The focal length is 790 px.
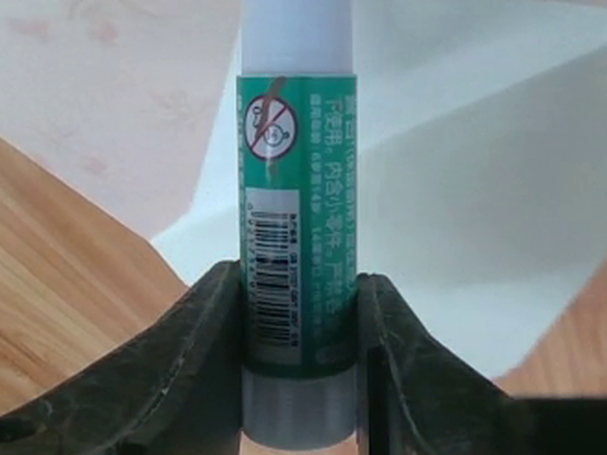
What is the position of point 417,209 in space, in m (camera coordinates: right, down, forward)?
(0.031, -0.005, 0.212)

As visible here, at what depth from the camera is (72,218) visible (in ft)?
0.726

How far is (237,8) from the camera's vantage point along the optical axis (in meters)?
0.162

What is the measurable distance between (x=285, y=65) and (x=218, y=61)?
0.059 m

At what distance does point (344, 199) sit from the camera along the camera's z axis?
125 millimetres

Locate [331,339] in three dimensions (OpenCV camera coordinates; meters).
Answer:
(0.005, 0.018, 0.127)

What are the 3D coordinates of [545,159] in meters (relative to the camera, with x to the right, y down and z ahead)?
(0.061, -0.017, 0.195)

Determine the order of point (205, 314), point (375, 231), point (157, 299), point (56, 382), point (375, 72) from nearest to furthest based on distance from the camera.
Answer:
1. point (205, 314)
2. point (375, 72)
3. point (375, 231)
4. point (157, 299)
5. point (56, 382)

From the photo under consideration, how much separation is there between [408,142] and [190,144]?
5.3 cm

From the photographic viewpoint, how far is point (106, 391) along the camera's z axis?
0.089 metres

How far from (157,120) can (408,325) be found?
100 millimetres

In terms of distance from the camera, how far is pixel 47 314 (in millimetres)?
263

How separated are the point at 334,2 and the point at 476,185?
0.318 feet

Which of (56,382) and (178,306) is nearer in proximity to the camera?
(178,306)

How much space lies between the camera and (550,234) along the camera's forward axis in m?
0.219

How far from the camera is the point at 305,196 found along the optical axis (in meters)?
0.121

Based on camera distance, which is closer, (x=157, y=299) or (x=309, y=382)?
(x=309, y=382)

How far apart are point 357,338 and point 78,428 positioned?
6.2 cm

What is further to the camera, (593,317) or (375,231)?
(593,317)

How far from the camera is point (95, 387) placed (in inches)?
3.60

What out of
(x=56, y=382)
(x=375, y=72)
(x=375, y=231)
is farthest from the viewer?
(x=56, y=382)

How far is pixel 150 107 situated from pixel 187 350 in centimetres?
9.6

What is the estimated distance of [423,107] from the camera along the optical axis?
0.183 metres
